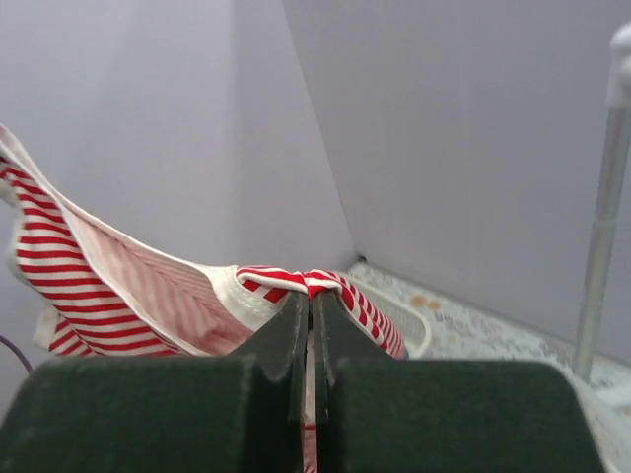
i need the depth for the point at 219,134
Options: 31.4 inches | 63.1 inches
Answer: 31.4 inches
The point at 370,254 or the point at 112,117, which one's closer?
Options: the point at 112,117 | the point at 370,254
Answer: the point at 112,117
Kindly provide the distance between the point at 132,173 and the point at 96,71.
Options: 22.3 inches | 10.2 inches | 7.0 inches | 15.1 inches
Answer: 7.0 inches
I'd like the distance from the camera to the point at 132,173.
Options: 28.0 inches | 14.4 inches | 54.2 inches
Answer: 28.0 inches
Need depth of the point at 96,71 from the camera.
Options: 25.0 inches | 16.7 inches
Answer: 25.0 inches
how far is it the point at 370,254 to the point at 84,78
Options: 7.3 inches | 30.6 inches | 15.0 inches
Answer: 30.6 inches
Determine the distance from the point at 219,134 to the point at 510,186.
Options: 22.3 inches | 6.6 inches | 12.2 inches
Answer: 22.3 inches
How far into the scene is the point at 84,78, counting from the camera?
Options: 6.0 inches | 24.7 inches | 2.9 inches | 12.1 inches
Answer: 24.7 inches
